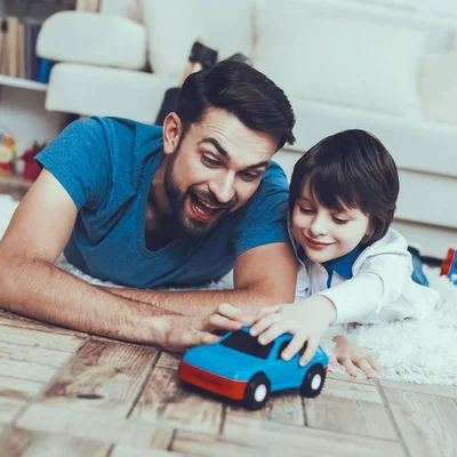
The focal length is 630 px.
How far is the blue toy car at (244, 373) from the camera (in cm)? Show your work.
Edges: (181, 358), (324, 380)
Physical size ≈ 21.6 cm
Size in pixels = √((324 - 181)² + (380 - 358)²) = 145 px
Depth = focal length × physical size / size in pixels = 630 × 21.6 / 145 = 93.8 cm
